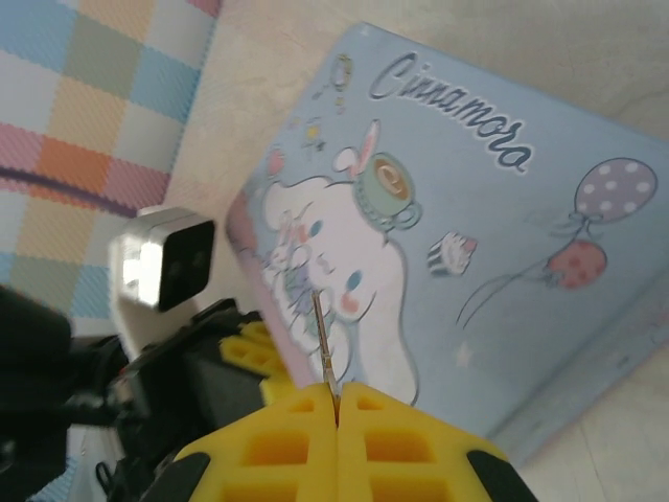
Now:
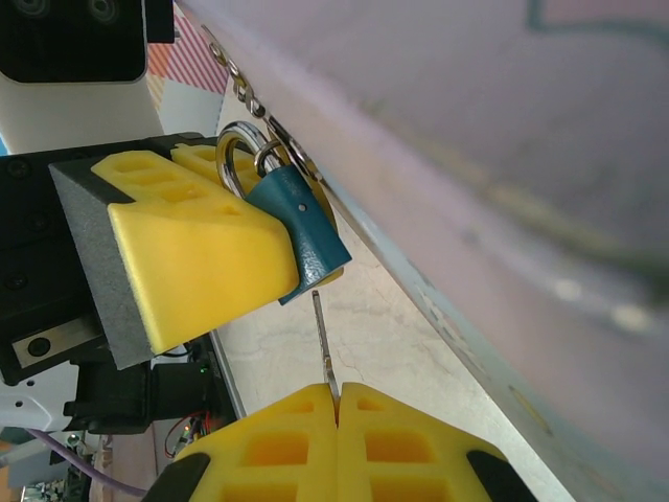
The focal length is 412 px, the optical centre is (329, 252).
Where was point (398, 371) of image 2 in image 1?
out of view
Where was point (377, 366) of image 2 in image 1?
out of view
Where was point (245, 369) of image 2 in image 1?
out of view
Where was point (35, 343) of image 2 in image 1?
out of view
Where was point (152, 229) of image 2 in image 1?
out of view
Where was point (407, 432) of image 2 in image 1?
on the gripper
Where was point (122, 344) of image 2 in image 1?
out of view
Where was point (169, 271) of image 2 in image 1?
out of view
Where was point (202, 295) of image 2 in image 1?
out of view
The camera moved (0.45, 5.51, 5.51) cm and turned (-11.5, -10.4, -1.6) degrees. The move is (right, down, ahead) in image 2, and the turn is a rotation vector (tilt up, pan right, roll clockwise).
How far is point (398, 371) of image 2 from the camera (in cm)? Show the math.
Match in image 1: out of view, so can't triangulate
Depth by eye: about 21.8 cm
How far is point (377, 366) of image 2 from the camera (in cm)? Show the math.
Match in image 1: out of view, so can't triangulate
Depth by eye: about 23.3 cm
